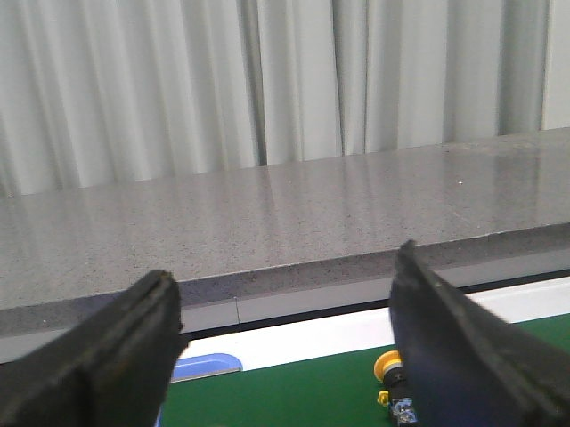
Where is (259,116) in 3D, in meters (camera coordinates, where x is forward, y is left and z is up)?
(1.215, 0.073, 0.216)

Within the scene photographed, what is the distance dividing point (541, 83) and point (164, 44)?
105.1 centimetres

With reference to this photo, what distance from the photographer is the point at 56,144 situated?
115.6cm

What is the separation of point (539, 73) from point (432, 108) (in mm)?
321

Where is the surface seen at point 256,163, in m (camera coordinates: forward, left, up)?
(1.230, 0.084, 0.086)

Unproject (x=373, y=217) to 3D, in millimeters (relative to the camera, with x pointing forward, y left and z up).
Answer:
(767, -154, -42)

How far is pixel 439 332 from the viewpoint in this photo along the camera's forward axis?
0.088 metres

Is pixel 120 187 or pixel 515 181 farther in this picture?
pixel 120 187

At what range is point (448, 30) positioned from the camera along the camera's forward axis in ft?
3.874

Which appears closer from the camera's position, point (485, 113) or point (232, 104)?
point (232, 104)

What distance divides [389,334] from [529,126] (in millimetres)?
990

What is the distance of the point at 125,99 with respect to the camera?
1.121 meters

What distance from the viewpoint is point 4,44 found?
1.047 metres

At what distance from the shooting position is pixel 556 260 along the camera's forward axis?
69.4 centimetres

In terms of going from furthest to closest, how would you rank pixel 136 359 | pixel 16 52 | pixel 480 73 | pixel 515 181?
pixel 480 73 > pixel 16 52 > pixel 515 181 > pixel 136 359

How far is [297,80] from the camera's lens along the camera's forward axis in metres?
1.172

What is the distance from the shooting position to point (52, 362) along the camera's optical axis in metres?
0.070

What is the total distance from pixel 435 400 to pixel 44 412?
0.238 ft

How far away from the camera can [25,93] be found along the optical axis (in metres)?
1.100

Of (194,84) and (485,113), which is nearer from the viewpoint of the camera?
(194,84)

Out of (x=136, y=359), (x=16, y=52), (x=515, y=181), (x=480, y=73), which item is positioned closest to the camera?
(x=136, y=359)

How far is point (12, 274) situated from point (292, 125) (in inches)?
30.37

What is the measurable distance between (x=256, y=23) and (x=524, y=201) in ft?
2.501
